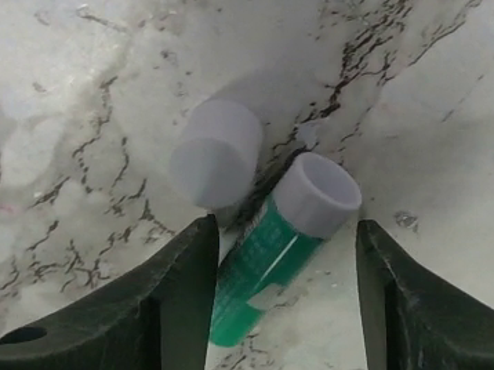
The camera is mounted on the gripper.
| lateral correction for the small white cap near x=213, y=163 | Left. |
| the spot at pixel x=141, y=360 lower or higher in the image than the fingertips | Lower. |
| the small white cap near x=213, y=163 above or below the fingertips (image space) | Above. |
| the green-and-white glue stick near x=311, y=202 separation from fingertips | 26 mm. |
